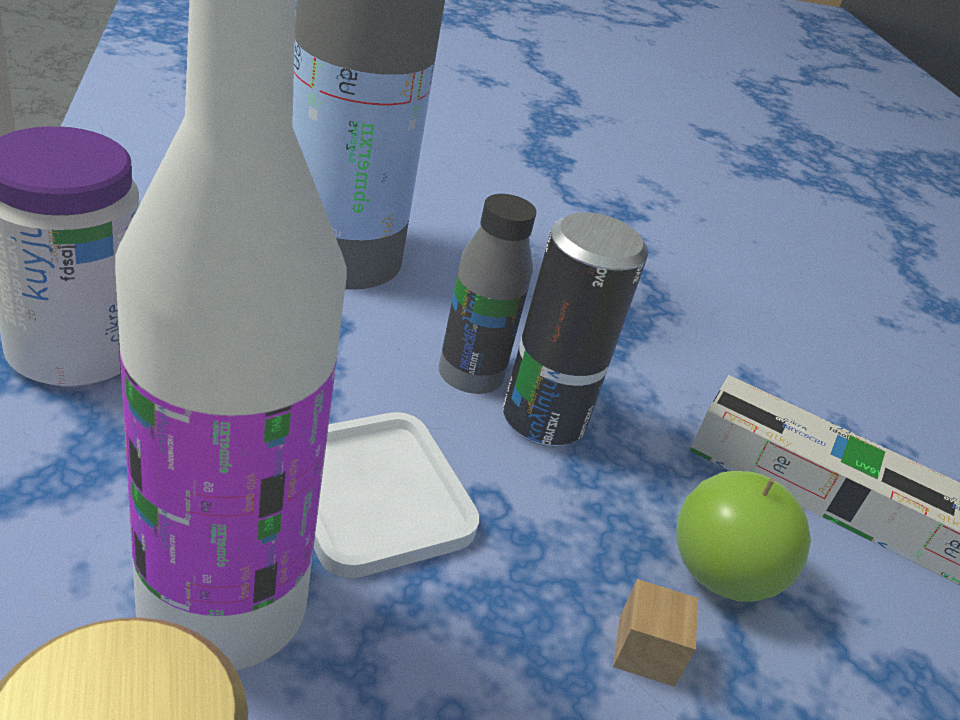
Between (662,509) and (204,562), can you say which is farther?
(662,509)

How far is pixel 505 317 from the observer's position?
0.545m

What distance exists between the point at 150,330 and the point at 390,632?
0.669 feet

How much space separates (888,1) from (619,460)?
3.931ft

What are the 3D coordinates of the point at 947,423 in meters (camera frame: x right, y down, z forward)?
(0.328, 0.045, 0.652)

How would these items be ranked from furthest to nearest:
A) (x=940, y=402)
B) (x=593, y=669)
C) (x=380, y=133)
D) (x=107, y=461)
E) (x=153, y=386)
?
(x=940, y=402) → (x=380, y=133) → (x=107, y=461) → (x=593, y=669) → (x=153, y=386)

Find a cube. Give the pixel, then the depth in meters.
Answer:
(656, 633), 0.422 meters

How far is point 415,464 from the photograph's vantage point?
516mm

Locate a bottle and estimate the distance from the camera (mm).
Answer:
(489,296), 534 mm

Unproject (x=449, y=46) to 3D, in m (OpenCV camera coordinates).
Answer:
(-0.034, -0.355, 1.050)

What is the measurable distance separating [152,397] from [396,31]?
0.308m

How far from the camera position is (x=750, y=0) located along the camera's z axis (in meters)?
1.467

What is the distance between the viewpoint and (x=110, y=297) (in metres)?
0.489

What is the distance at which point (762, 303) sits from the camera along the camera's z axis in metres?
0.733

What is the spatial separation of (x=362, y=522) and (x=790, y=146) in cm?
73.6

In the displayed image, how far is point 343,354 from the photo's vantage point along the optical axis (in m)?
0.585

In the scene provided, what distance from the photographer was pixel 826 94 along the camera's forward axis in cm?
117.2

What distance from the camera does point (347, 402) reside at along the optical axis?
0.550m

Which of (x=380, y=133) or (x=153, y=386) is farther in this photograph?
(x=380, y=133)
